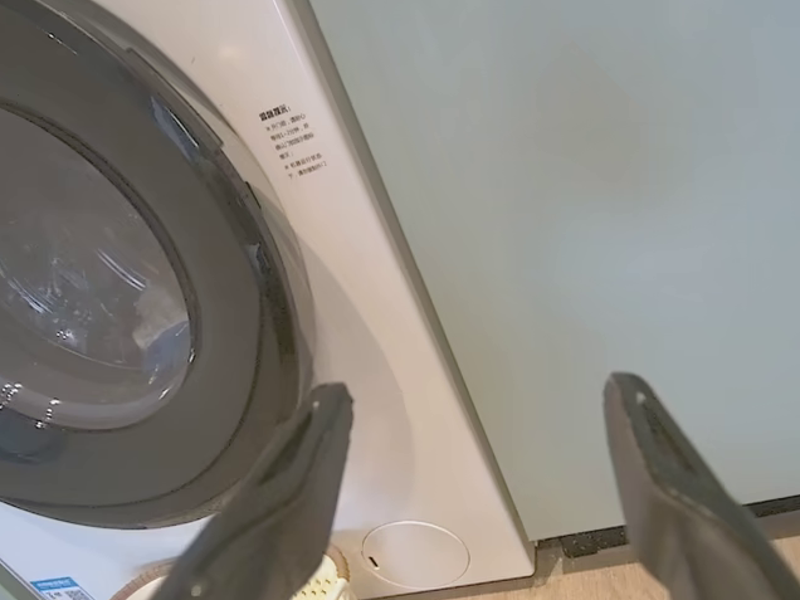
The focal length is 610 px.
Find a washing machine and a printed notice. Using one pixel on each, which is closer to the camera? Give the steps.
Washing machine: pixel (33, 208), depth ≈ 45.0 cm
Printed notice: pixel (289, 132), depth ≈ 39.5 cm
Compare the depths: 39.5 < 45.0
Closer: printed notice
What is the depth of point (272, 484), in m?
0.08
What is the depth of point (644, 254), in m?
0.43
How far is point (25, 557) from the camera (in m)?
0.67
